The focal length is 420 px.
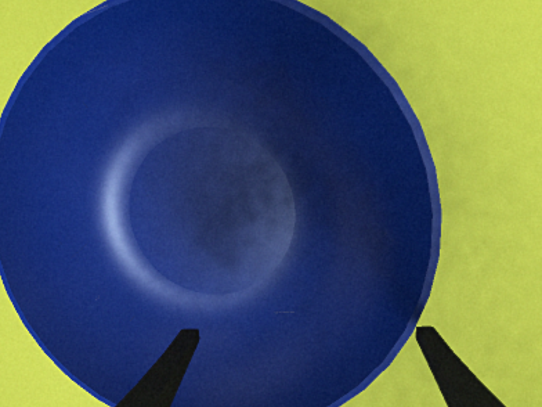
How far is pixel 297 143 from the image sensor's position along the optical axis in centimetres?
15.3

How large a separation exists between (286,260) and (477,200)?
0.082m

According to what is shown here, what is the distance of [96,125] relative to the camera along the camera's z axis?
0.492 feet

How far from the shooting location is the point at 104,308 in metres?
0.163

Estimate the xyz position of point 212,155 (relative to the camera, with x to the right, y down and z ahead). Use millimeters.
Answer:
(-22, -18, 158)

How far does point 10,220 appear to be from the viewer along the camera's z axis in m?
0.139

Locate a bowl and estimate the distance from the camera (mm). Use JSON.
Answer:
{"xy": [215, 204], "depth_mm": 162}

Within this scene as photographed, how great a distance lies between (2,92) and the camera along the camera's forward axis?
16.4cm

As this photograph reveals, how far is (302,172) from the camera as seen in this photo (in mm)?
156

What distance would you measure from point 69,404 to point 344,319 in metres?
0.164

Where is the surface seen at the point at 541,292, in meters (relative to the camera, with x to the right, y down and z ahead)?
(0.124, 0.042, 0.162)

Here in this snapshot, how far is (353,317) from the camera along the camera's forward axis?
0.483ft

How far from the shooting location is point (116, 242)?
168mm
